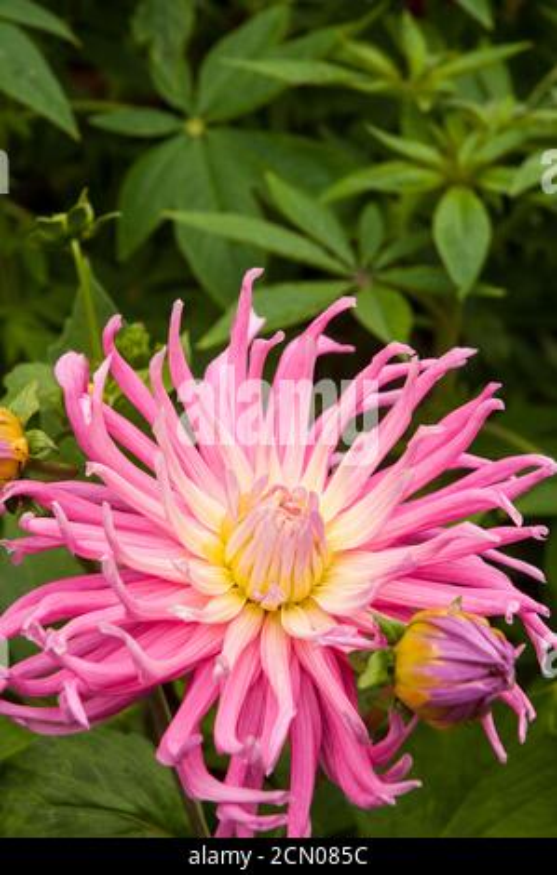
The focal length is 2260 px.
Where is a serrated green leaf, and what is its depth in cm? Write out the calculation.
Pixel: (259, 237)
Edges: (168, 211), (345, 267)
Apparent span = √((345 - 168)² + (267 - 211)²) = 186 px
Real span ≈ 6.3 cm
Distance = focal length × real span / apparent span = 2260 × 6.3 / 186 = 76.5 cm
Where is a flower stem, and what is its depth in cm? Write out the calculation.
Pixel: (159, 730)
Edges: (153, 691), (202, 836)
Apparent span = √((202 - 153)² + (836 - 691)²) = 153 px
Real span ≈ 4.0 cm
Distance = focal length × real span / apparent span = 2260 × 4.0 / 153 = 59.1 cm
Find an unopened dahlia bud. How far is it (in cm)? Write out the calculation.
Pixel: (451, 667)
Edges: (395, 676), (516, 654)
Apparent span = √((516 - 395)² + (676 - 654)²) = 123 px
Real span ≈ 2.8 cm
Distance = focal length × real span / apparent span = 2260 × 2.8 / 123 = 51.4 cm
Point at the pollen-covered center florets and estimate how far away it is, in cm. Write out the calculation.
Pixel: (276, 546)
Edges: (269, 609), (284, 486)
Apparent span = √((284 - 269)² + (609 - 486)²) = 124 px
Real span ≈ 3.1 cm
Distance = focal length × real span / apparent span = 2260 × 3.1 / 124 = 56.5 cm
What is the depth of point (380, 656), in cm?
53.3
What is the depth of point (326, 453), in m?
0.593
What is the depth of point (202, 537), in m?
0.576
